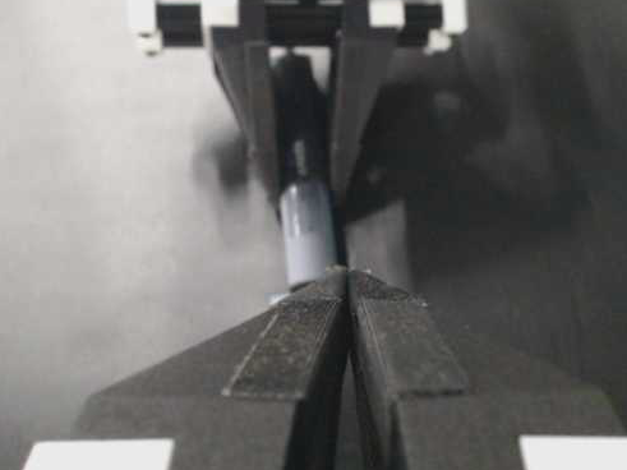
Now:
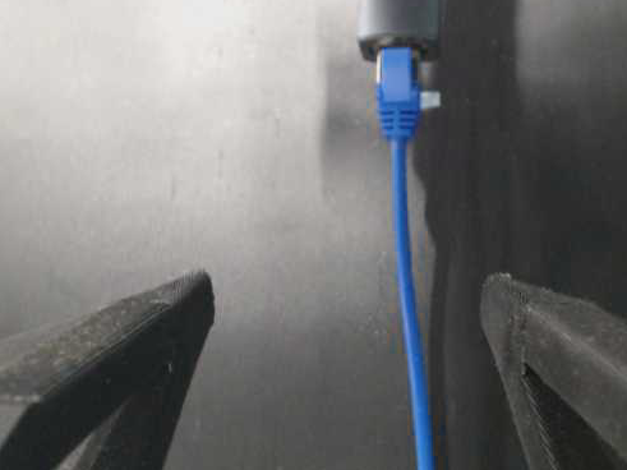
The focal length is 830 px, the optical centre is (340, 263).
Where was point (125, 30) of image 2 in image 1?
[79, 245]
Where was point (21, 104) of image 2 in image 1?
out of view
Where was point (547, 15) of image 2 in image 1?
[386, 232]
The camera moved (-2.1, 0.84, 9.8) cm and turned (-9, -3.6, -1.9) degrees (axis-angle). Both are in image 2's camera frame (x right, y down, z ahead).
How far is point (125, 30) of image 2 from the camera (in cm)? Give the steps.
Match in image 1: (79, 245)
Lens distortion: small
With the camera's turn undone = (79, 245) rotated by (9, 3.6, 1.9) degrees = (134, 107)
Parallax in y = 107 - 30 = 77 px
Pixels from centre = 107 - 263 = -156 px
Depth = (focal length × move down - pixels from centre × move ahead) / parallax = (830 × 0.84 - (-156) × 9.8) / 77 = (697.2 - (-1528.8)) / 77 = 2226 / 77 = 28.9 cm
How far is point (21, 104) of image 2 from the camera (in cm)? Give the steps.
Match in image 1: out of view, so can't triangulate
Depth ≈ 28.6 cm
